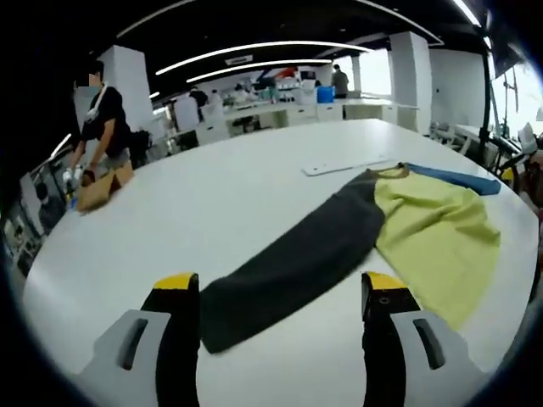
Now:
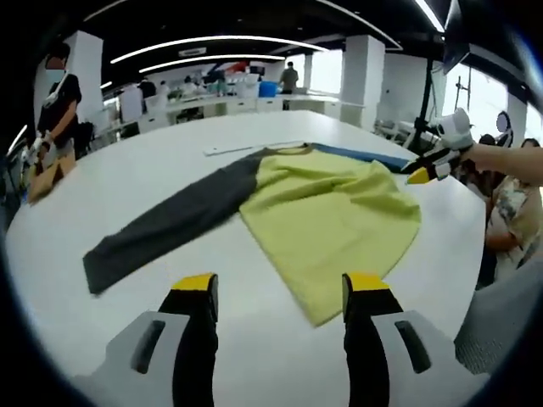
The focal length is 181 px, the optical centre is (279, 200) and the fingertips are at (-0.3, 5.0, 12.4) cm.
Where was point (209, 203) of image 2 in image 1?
[347, 238]
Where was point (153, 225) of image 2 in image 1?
[283, 267]
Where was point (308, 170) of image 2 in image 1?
[419, 198]
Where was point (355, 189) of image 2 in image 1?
[457, 218]
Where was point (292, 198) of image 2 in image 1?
[415, 230]
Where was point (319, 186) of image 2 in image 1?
[432, 216]
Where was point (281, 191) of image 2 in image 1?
[407, 224]
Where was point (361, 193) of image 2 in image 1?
[462, 222]
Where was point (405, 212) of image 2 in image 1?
[491, 238]
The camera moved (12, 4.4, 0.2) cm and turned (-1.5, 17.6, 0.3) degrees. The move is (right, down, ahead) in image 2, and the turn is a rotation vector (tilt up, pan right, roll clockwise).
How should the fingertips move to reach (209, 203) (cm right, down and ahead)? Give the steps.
In image 1: (347, 238)
Lens distortion: too large to triangulate
Estimated depth ≈ 25.3 cm
Right of the camera ≈ -10.4 cm
Down from the camera ≈ 0.5 cm
From the fingertips = (right, down, depth) - fingertips = (-10.4, 0.5, 25.3) - (-0.3, 5.0, 12.4) = (-10.1, -4.5, 12.9) cm
If I closed now, would that point be between the fingertips? no
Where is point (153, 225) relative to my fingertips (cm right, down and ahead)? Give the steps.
In image 1: (283, 267)
Lens distortion: too large to triangulate
Estimated depth ≈ 21.0 cm
Right of the camera ≈ -17.8 cm
Down from the camera ≈ 3.5 cm
From the fingertips = (right, down, depth) - fingertips = (-17.8, 3.5, 21.0) - (-0.3, 5.0, 12.4) = (-17.5, -1.5, 8.6) cm
If I closed now, would that point be between the fingertips? no
